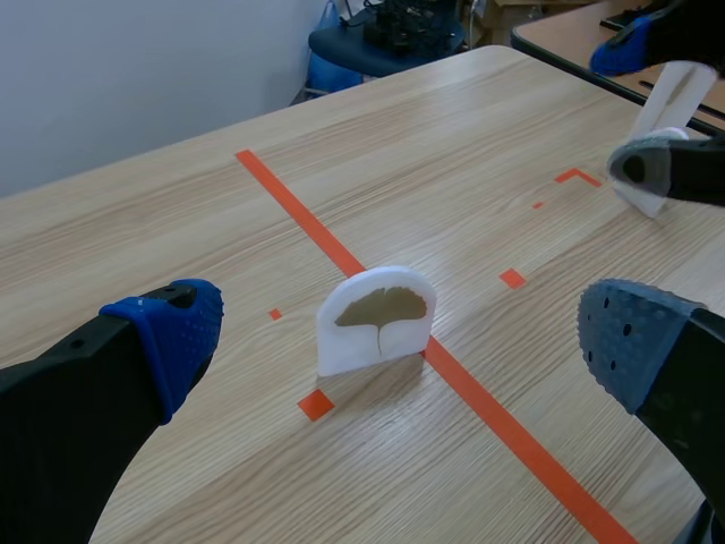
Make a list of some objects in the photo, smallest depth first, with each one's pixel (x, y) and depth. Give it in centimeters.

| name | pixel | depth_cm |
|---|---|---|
| brown table | [482, 171] | 52.2 |
| brown table | [568, 41] | 78.6 |
| dark blue chair | [344, 47] | 147.8 |
| blue plastic bag | [324, 76] | 191.5 |

